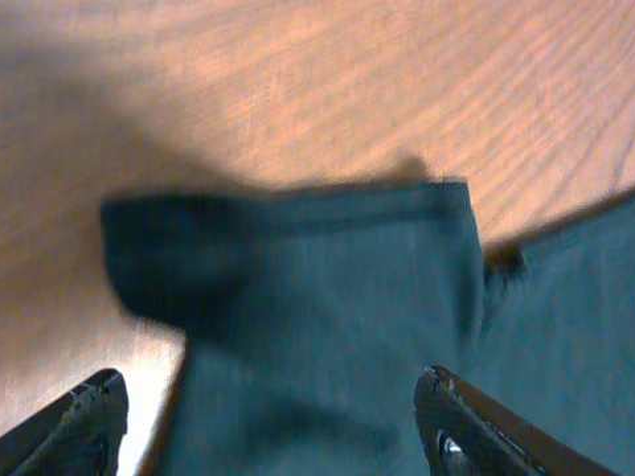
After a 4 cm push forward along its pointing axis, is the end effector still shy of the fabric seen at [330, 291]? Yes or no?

yes

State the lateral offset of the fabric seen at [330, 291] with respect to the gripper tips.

right 2.3 cm

